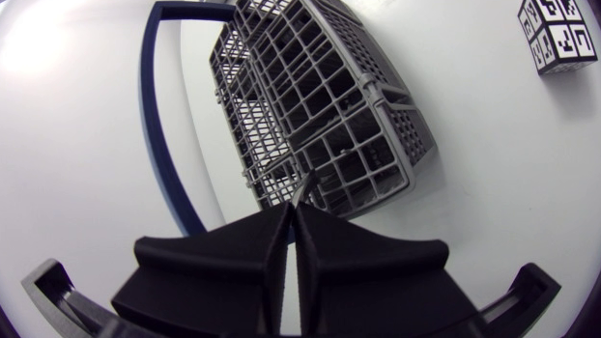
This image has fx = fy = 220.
Measured from the camera, the utensil basket at (320, 108) is 14.2 cm away.
The camera is separated from the surface at (300, 125) by 15.1 cm.
The surface at (238, 142) sits 21.1 cm from the camera.
